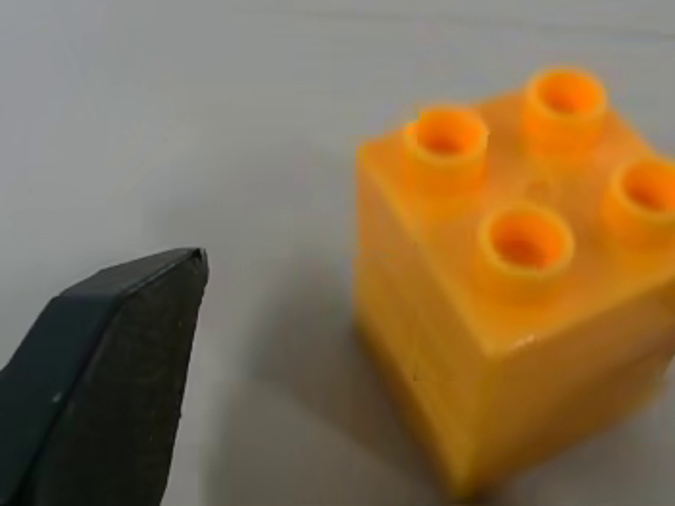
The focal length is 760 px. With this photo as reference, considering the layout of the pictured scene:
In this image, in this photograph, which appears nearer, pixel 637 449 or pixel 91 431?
pixel 91 431

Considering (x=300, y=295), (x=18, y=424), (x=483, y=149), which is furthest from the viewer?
(x=300, y=295)

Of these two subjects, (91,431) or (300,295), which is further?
(300,295)

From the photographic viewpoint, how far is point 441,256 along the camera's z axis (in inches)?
3.30

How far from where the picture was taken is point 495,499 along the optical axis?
3.97 inches

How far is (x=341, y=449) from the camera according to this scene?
0.106 metres

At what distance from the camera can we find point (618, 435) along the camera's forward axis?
0.337ft

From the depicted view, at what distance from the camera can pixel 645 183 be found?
85 millimetres

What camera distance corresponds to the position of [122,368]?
0.074 meters

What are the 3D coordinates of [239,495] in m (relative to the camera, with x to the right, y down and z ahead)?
(-0.013, 0.032, 0.103)

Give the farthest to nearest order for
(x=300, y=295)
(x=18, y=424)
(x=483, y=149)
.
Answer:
(x=300, y=295) > (x=483, y=149) > (x=18, y=424)

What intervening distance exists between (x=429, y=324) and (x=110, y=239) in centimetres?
6.4

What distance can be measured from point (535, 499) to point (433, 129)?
5.1 cm

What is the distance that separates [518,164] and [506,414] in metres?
0.031

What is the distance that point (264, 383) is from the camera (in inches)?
4.43

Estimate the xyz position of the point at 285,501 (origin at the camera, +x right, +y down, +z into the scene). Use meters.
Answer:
(-0.007, 0.033, 0.102)

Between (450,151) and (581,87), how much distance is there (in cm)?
2.0

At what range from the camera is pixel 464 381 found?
0.084 m

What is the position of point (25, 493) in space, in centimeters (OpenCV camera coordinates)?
(-2.3, 1.8, 6.0)

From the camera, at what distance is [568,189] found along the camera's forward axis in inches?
3.50

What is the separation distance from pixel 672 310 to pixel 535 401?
1.9 cm

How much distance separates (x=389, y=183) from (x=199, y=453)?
0.151 feet

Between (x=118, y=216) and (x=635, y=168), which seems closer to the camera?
(x=635, y=168)
